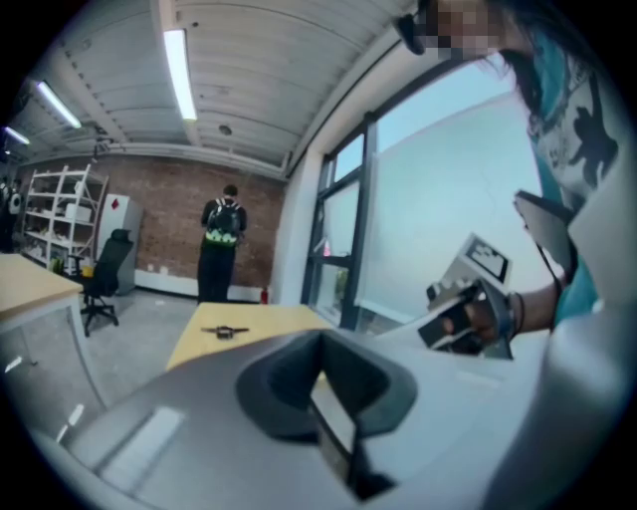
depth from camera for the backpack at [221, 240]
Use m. It's about 1.37m away.
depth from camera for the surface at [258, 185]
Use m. It's about 2.74m away.
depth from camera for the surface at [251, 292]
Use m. It's about 2.75m away.
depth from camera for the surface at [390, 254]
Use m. It's about 1.02m away.
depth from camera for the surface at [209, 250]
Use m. It's about 1.39m away.
